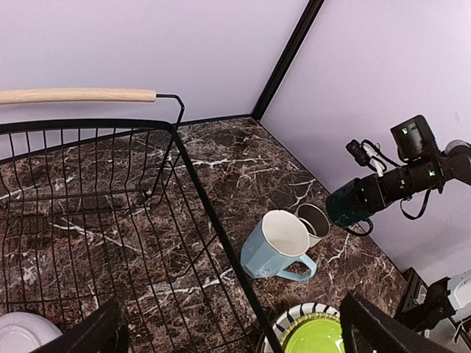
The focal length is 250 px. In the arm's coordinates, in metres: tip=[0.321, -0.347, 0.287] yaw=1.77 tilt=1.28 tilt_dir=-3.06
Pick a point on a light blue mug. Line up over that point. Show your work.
Light blue mug: pixel (262, 260)
Going straight down, the gripper lands: below the image
Gap right in the image ≈ 0.124 m
Gap up in the image ≈ 0.150 m
Image right, in the arm's axes = (cos(yaw), sin(yaw)) = (cos(1.77), sin(1.77)) = (-0.198, 0.980)
Image up, in the arm's axes = (-sin(yaw), cos(yaw)) = (-0.980, -0.198)
Move = gap right × image right + gap up × image up = 0.124 × (-0.198, 0.980) + 0.150 × (-0.980, -0.198) = (-0.172, 0.092) m
Target = tip + move = (0.321, -0.347) + (-0.172, 0.092) = (0.149, -0.255) m
Distance to move = √((-0.172)² + 0.092²) = 0.195 m
Lined up already (within 0.02 m)? 0.195 ≥ 0.02, so no
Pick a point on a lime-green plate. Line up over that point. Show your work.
Lime-green plate: pixel (316, 332)
Going straight down, the gripper lands: below the image
Gap right in the image ≈ 0.229 m
Gap up in the image ≈ 0.048 m
Image right, in the arm's axes = (cos(yaw), sin(yaw)) = (cos(1.77), sin(1.77)) = (-0.198, 0.980)
Image up, in the arm's axes = (-sin(yaw), cos(yaw)) = (-0.980, -0.198)
Move = gap right × image right + gap up × image up = 0.229 × (-0.198, 0.980) + 0.048 × (-0.980, -0.198) = (-0.092, 0.215) m
Target = tip + move = (0.321, -0.347) + (-0.092, 0.215) = (0.229, -0.132) m
Distance to move = √((-0.092)² + 0.215²) = 0.234 m
Lined up already (within 0.02 m)? 0.234 ≥ 0.02, so no
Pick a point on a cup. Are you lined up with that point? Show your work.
Cup: pixel (310, 215)
Going straight down, the gripper lands: below the image
Gap right in the image ≈ 0.247 m
Gap up in the image ≈ 0.277 m
Image right, in the arm's axes = (cos(yaw), sin(yaw)) = (cos(1.77), sin(1.77)) = (-0.198, 0.980)
Image up, in the arm's axes = (-sin(yaw), cos(yaw)) = (-0.980, -0.198)
Move = gap right × image right + gap up × image up = 0.247 × (-0.198, 0.980) + 0.277 × (-0.980, -0.198) = (-0.320, 0.187) m
Target = tip + move = (0.321, -0.347) + (-0.320, 0.187) = (0.001, -0.160) m
Distance to move = √((-0.320)² + 0.187²) = 0.371 m
Lined up (within 0.02 m)? 0.371 ≥ 0.02, so no
